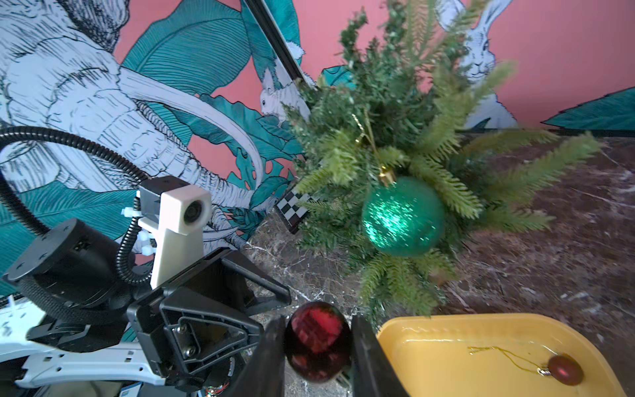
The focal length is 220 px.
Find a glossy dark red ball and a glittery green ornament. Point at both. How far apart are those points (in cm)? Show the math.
Glossy dark red ball: at (318, 338), depth ≈ 8.2 cm
Glittery green ornament: at (402, 212), depth ≈ 14.4 cm
Difference across the image ≈ 6.9 cm
Depth difference = 14.4 - 8.2 = 6.2 cm
Total distance = sqrt(difference across the image^2 + depth difference^2) = sqrt(6.9^2 + 6.2^2) = 9.3 cm
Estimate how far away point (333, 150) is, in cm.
15.8
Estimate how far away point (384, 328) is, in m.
0.34
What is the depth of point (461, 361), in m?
0.32
